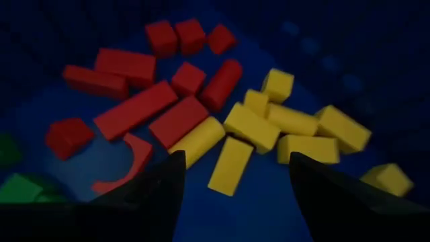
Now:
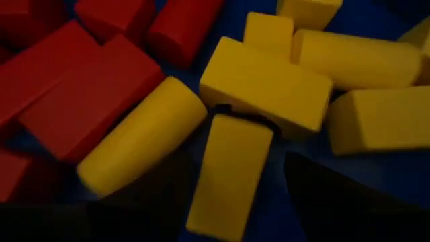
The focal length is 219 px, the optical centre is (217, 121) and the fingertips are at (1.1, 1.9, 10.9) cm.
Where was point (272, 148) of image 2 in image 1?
[252, 155]
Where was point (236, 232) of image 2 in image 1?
[231, 189]
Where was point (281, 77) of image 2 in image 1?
[259, 124]
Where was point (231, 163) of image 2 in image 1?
[233, 159]
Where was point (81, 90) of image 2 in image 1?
[175, 118]
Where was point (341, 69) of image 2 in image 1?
[285, 124]
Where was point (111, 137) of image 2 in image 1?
[186, 139]
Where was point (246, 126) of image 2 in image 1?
[241, 143]
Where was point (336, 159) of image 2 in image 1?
[279, 165]
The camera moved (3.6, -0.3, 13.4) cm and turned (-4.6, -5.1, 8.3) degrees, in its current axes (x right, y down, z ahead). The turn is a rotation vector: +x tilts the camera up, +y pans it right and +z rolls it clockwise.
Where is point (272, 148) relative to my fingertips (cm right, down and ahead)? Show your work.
In image 1: (252, 155)
Lens distortion: small, but the shift is too small to rely on once the turn is undone
Depth by eye ≈ 12.3 cm
Right of the camera = (x − centre x) × depth / focal length = (272 − 217) × 12.3 / 219 = 3.1 cm
Down from the camera = (y − centre y) × depth / focal length = (148 − 121) × 12.3 / 219 = 1.5 cm
From the fingertips = (right, down, depth) − fingertips = (3.1, 1.5, 12.3) − (1.1, 1.9, 10.9) = (2.0, -0.4, 1.4) cm
Would the fingertips close on that exact spot? maybe
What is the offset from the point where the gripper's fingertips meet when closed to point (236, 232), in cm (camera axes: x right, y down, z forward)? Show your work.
In image 1: (231, 189)
Lens distortion: small
Without the rotation = (231, 189) rotated by (4.6, 5.1, -8.3) degrees = (259, 167)
Parallax in y = 167 − 232 = -65 px
Pixels from centre = 167 − 121 = 46 px
Depth = (focal length × move down − pixels from centre × move ahead) / parallax = (219 × (-0.3) − 46 × 13.4) / (-65) = (-65.7 − 616.4) / (-65) = -682.1 / (-65) = 10.5 cm
Right of the camera = (x − centre x) × depth / focal length = (236 − 217) × 10.5 / 219 = 0.9 cm
Down from the camera = (y − centre y) × depth / focal length = (232 − 121) × 10.5 / 219 = 5.3 cm
From the fingertips = (right, down, depth) − fingertips = (0.9, 5.3, 10.5) − (1.1, 1.9, 10.9) = (-0.2, 3.4, -0.4) cm
Would the fingertips close on that exact spot? no
